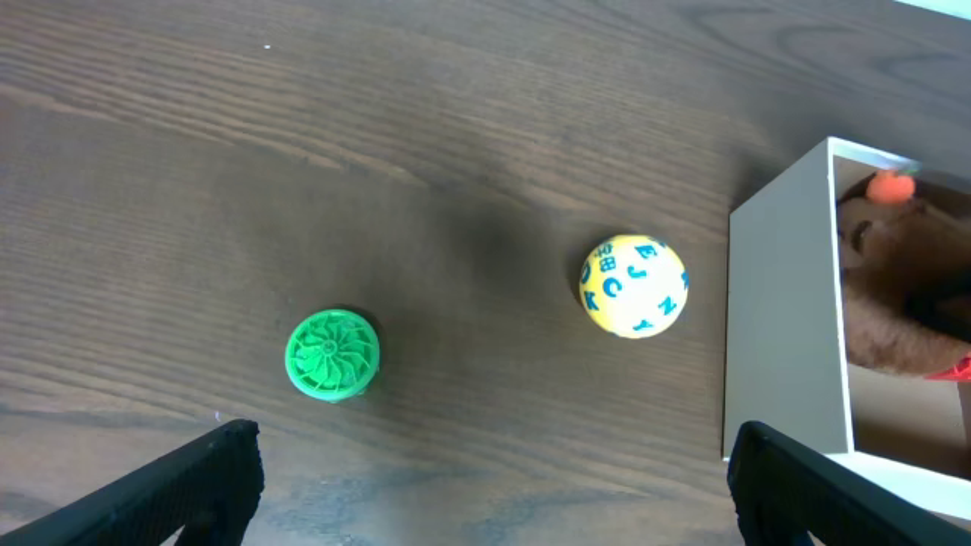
1. Give me the width of the small green ridged disc, please. Measure in cm. Number only.
5.1
2. Please determine how far apart the small green ridged disc at (331, 358) and the yellow ball at (631, 273) are. Measure in cm. Number only.
17.7
3. Would you mind estimating how wide the yellow ball is? Measure in cm. Number only.
6.3
